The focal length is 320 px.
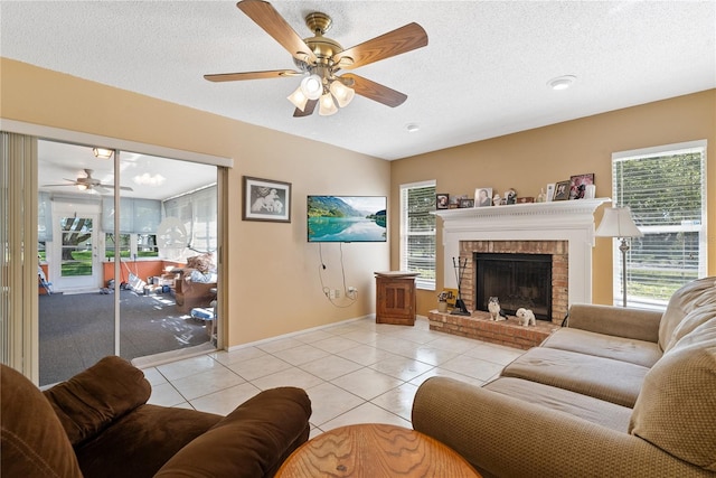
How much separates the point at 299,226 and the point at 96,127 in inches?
84.0

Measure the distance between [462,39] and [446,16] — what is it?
10.3 inches

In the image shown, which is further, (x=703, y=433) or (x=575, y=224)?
(x=575, y=224)

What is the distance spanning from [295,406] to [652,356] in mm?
2106

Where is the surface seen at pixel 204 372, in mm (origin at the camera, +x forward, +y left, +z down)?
(2848, 1386, 1200)

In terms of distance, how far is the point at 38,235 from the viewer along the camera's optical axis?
8.02 feet

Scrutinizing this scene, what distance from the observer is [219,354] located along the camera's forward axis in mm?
3293

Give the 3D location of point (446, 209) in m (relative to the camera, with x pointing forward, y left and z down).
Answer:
(4.29, -1.21, -0.39)

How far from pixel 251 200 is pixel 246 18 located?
1959 millimetres

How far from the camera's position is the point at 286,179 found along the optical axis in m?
3.88

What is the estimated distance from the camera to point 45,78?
2406 millimetres

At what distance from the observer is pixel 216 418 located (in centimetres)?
126

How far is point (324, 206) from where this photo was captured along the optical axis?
404 centimetres

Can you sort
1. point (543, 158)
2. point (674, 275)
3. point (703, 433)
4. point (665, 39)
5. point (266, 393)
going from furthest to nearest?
point (543, 158)
point (674, 275)
point (665, 39)
point (266, 393)
point (703, 433)

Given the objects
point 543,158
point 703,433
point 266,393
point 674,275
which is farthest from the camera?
point 543,158

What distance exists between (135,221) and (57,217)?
0.53 meters

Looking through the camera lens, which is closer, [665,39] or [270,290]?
[665,39]

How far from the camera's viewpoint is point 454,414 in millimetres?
1084

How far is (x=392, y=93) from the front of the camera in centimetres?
211

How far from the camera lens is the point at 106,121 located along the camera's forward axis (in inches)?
105

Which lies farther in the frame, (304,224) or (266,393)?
(304,224)

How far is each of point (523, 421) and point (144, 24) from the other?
2.78m

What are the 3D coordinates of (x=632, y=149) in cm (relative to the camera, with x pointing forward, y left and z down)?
(306, -266, -87)
